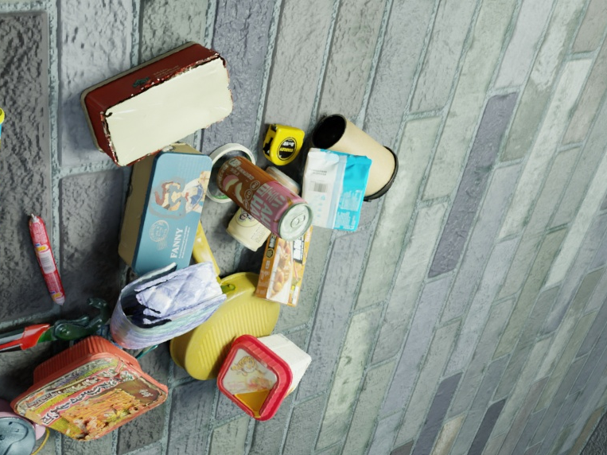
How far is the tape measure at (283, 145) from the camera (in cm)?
103.4
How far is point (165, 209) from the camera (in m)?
0.92
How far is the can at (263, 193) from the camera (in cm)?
96.3
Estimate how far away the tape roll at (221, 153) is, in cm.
101.9
